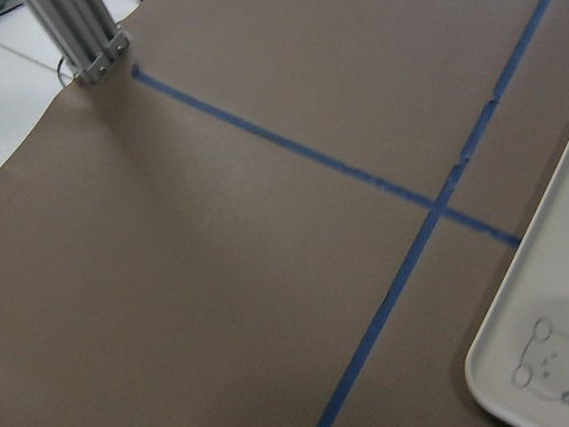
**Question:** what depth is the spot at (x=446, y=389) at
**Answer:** 42.9 cm

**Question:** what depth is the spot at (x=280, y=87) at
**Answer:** 55.4 cm

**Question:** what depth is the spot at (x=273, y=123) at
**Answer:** 53.8 cm

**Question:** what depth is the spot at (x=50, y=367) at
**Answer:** 46.6 cm

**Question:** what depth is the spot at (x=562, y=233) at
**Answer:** 46.5 cm

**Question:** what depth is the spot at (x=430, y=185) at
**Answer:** 49.6 cm

